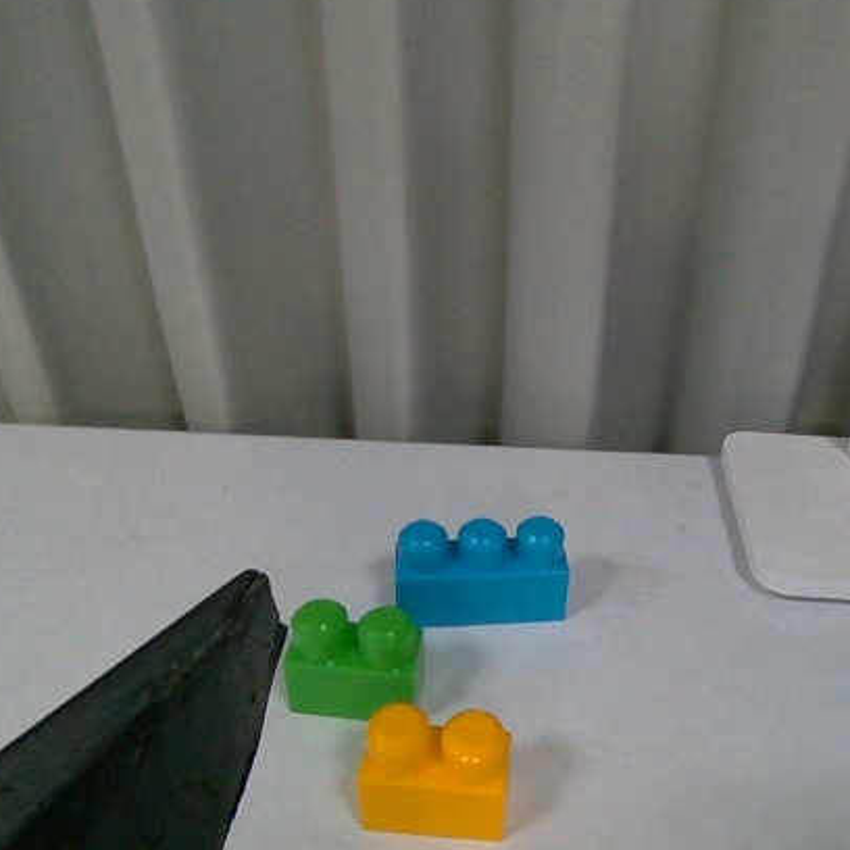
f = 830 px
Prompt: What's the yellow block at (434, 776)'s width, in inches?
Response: 2.5 in

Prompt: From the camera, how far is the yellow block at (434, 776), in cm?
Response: 34.9 cm

